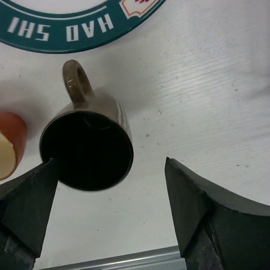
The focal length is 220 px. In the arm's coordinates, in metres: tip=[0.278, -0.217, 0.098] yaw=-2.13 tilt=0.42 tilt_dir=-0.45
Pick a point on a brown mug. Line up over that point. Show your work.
Brown mug: at (87, 144)
Going straight down, the gripper lands at: (117, 123)
Offset right in the picture ≈ -0.026 m
Offset up in the picture ≈ -0.009 m
Picture right, in the arm's axes = (cos(yaw), sin(yaw)) = (cos(-2.13), sin(-2.13)) = (-0.531, -0.848)
Picture up, in the arm's axes = (-sin(yaw), cos(yaw)) = (0.848, -0.531)
Move = offset right · picture right + offset up · picture up = -0.026 · (-0.531, -0.848) + (-0.009) · (0.848, -0.531) = (0.006, 0.027) m
New position = tip + move = (0.278, -0.217) + (0.006, 0.027) = (0.284, -0.190) m
Distance to move = √(0.006² + 0.027²) = 0.028 m
Lined up to begin with (within 0.02 m)? 0.028 ≥ 0.02, so no
